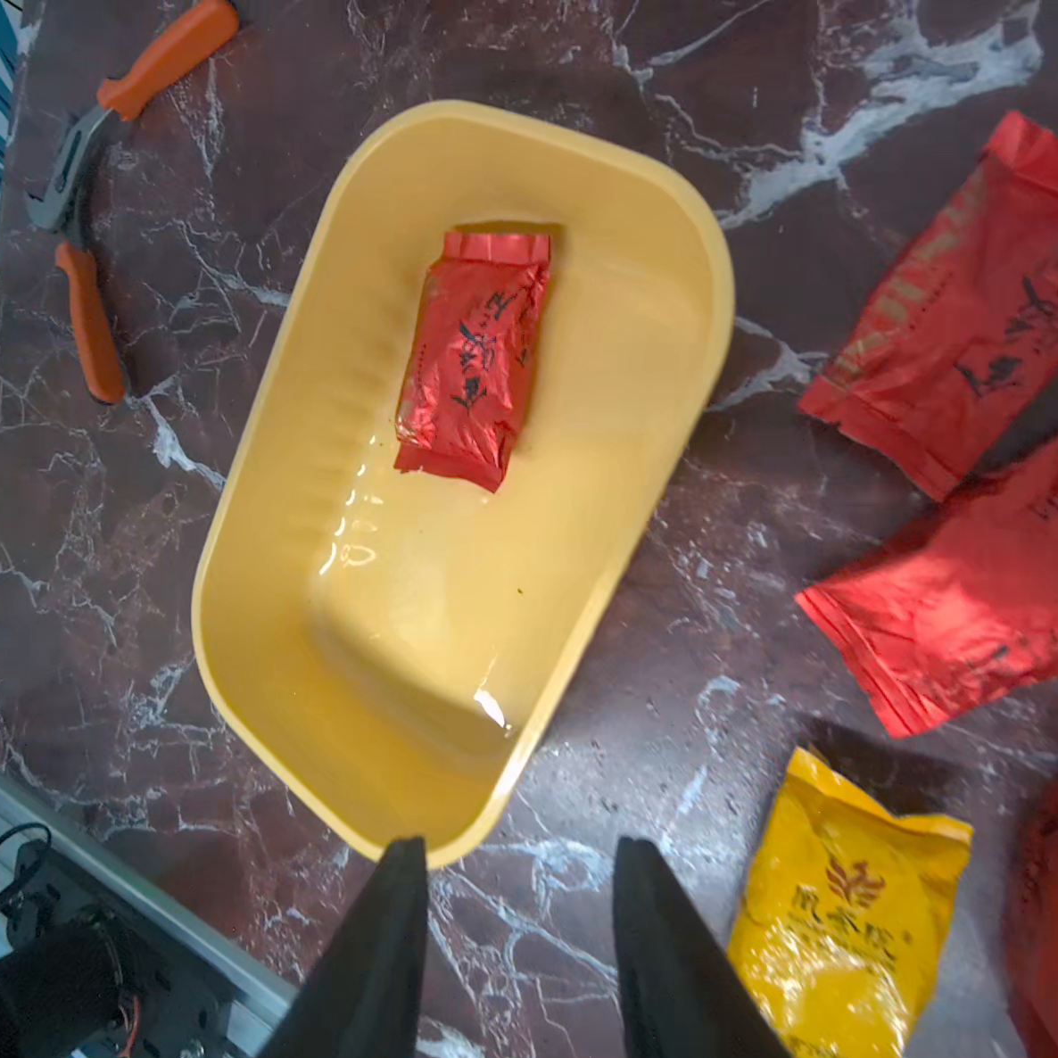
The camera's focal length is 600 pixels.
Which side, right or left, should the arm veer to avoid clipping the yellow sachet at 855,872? left
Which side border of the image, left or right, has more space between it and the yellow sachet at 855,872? left
